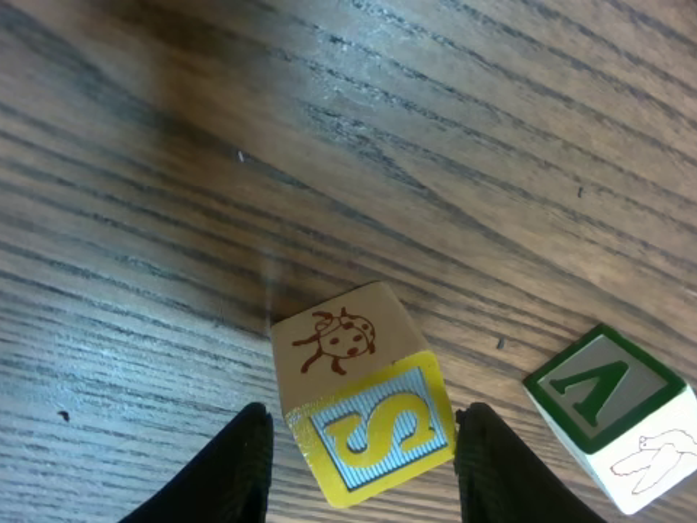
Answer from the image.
Query: How far away does point <373, 376> sit from the point where this was shot? Tell me briefly.
Result: From the lens, point <373, 376> is about 8.6cm away.
Query: If I'm looking through this camera, how far away is point <285, 451>? Tell me briefly.
Result: The camera is separated from point <285, 451> by 12.8cm.
Query: How far from the camera would you say point <201, 118> is? Tell me briefly.
Result: The estimated depth of point <201, 118> from the camera is 9.3cm.
Query: What's the camera depth reading for point <443, 432>? Tell me briefly.
Result: Measured from the camera, point <443, 432> is 9.0cm away.
